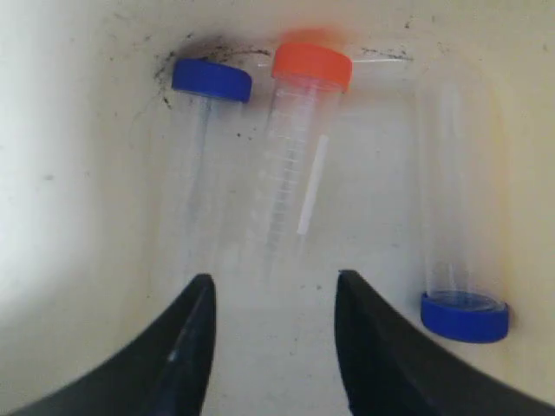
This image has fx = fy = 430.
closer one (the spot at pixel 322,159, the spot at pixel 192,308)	the spot at pixel 192,308
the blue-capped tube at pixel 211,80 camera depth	18.5 cm
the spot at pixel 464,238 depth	19.9 cm
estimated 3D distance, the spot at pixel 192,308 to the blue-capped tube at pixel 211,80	11.6 cm
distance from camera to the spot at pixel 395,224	20.2 cm
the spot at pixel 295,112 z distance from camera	20.6 cm
